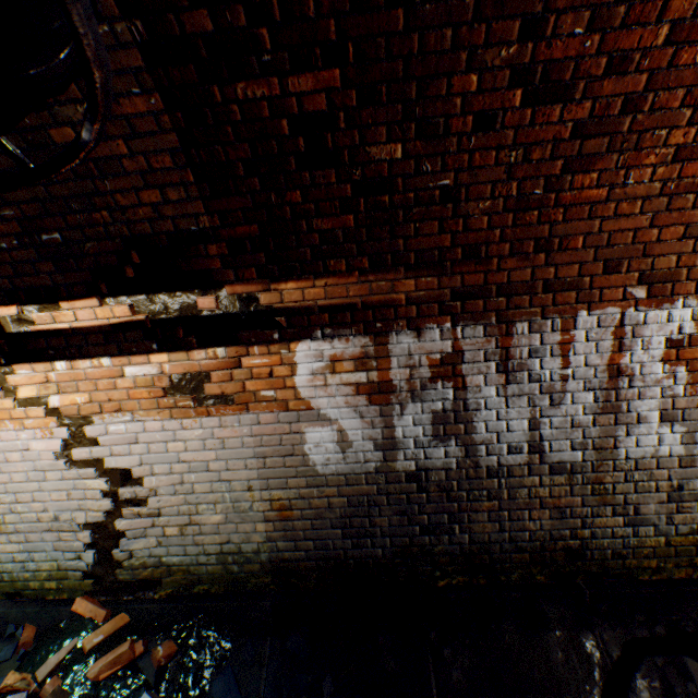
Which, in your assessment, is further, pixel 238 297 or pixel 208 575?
pixel 208 575

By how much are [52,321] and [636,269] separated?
164 inches

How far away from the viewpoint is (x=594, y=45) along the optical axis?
169cm

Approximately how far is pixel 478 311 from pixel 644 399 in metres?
1.40

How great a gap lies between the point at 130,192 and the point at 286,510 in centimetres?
254

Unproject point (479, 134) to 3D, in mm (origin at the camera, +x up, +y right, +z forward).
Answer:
(1207, 734, 1966)

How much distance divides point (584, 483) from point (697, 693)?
4.61 ft

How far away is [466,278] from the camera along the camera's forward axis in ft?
7.91

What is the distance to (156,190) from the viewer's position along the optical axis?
216 centimetres

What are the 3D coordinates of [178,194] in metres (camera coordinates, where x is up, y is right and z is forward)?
(0.96, -1.06, 2.17)

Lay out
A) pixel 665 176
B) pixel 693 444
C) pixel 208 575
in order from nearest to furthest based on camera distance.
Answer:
pixel 665 176 < pixel 693 444 < pixel 208 575

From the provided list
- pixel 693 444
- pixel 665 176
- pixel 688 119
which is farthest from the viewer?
pixel 693 444

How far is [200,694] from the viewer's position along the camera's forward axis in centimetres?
256

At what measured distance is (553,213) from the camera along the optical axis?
2.22m

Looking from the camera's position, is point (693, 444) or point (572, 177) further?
point (693, 444)

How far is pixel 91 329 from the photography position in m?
2.64

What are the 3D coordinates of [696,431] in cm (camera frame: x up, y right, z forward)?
(-61, 256, 257)

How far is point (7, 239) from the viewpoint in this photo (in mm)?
2355

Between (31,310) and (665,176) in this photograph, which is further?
(31,310)

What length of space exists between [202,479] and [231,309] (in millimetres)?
1429

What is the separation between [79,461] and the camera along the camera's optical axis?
2877mm

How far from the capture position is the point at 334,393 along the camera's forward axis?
266 centimetres

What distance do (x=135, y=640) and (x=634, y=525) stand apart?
409 centimetres
